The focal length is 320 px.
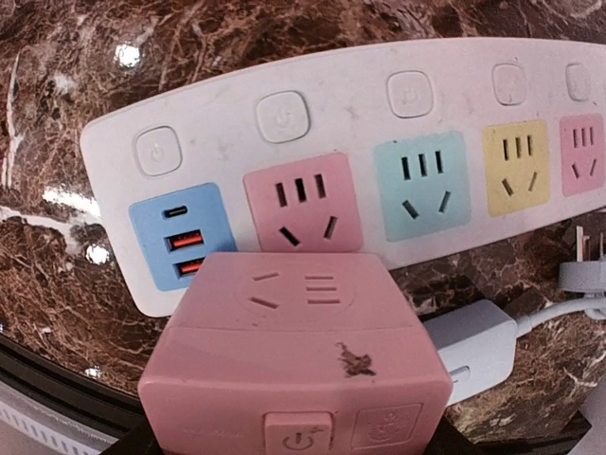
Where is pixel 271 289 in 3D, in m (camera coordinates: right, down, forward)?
(-0.006, 0.016, 0.085)

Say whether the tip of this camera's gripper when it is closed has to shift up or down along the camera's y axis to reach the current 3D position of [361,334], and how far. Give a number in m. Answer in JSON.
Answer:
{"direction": "up", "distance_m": 0.029}

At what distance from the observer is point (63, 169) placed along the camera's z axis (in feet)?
0.412

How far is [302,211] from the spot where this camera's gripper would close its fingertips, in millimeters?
59

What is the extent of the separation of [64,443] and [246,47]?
1.025ft

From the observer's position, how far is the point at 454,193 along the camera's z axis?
0.344 feet

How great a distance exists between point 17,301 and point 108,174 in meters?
0.132

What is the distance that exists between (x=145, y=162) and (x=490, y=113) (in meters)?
0.122

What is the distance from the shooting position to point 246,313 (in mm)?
75

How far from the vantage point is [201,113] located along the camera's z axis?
9.5cm

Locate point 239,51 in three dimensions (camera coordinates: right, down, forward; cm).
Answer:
(-2.2, -7.0, 11.5)

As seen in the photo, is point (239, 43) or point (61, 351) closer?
point (239, 43)

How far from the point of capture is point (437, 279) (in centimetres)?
14.7

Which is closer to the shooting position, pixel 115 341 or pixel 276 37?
pixel 276 37

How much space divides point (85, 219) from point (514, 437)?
0.355m

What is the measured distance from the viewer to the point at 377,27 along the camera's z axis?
0.371 feet

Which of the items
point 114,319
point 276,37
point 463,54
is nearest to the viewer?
point 463,54

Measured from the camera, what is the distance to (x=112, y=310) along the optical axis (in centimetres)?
14.7

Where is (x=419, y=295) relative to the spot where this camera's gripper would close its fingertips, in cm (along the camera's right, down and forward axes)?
(6.1, -1.9, 5.5)

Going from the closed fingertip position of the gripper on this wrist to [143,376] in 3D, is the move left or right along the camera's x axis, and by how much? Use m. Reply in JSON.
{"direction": "left", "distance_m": 0.030}

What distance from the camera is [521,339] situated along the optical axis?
16.3cm

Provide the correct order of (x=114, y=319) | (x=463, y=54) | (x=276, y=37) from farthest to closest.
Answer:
(x=114, y=319) → (x=276, y=37) → (x=463, y=54)

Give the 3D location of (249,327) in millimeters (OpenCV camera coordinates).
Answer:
(-10, 22, 70)

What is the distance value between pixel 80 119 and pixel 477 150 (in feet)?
0.538

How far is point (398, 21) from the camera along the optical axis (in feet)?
0.368

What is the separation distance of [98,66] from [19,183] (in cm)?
7.5
